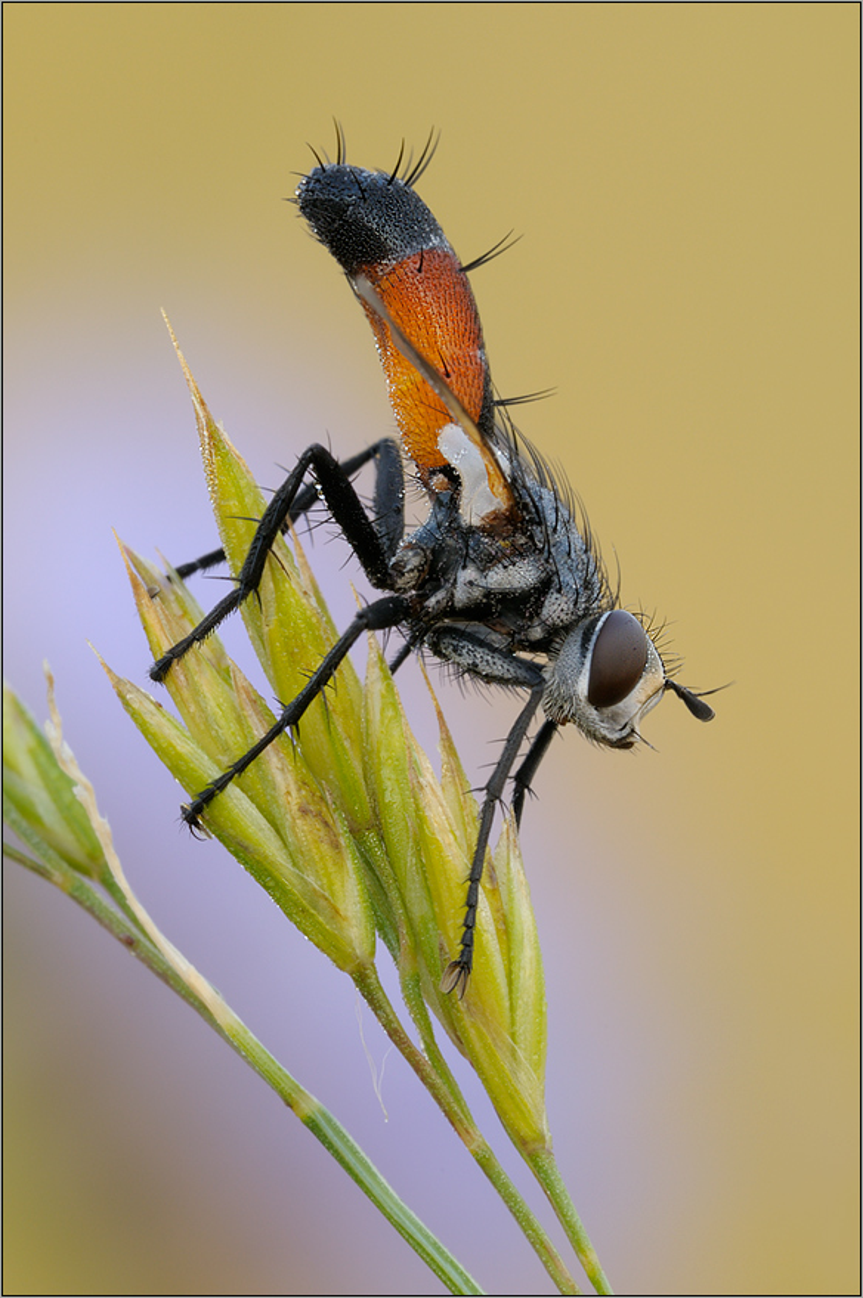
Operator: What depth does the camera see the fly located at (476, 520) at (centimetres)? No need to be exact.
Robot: I'd estimate 2 cm.
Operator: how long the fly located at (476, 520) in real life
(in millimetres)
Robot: I make the fly located at (476, 520) about 13 mm.
